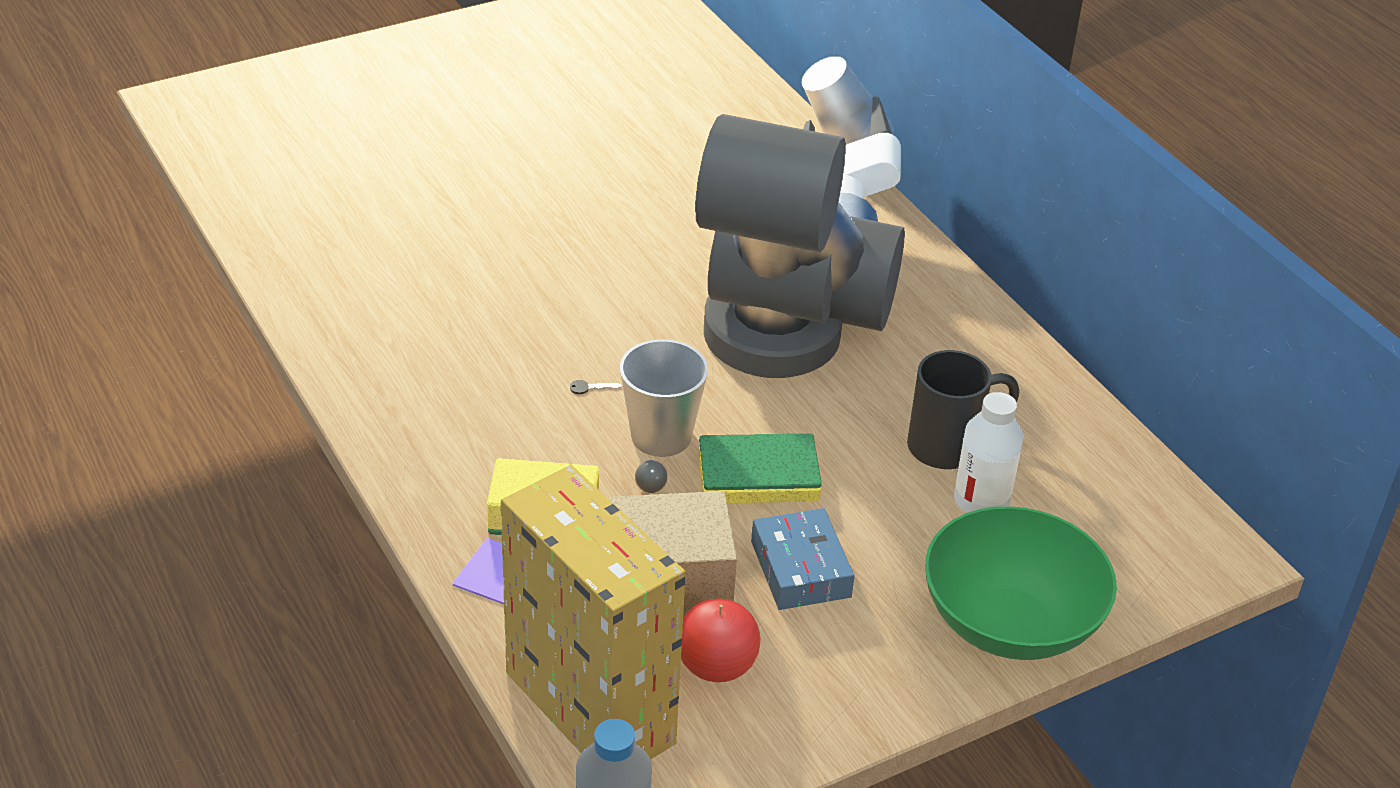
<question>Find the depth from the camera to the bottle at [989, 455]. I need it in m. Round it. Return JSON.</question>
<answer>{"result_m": 1.8}</answer>
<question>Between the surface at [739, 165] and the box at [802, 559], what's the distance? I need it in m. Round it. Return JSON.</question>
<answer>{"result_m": 0.4}</answer>
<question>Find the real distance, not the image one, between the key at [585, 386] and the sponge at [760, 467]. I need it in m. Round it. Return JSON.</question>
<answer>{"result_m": 0.2}</answer>
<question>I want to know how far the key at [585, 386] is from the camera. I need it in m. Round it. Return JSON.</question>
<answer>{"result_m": 2.0}</answer>
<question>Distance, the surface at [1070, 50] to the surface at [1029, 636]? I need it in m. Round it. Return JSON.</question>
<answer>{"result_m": 2.0}</answer>
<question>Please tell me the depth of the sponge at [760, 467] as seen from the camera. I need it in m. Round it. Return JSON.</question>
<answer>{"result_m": 1.9}</answer>
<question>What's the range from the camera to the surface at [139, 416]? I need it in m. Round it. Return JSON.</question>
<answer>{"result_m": 2.8}</answer>
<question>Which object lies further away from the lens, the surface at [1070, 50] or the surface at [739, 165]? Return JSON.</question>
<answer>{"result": "surface at [1070, 50]"}</answer>
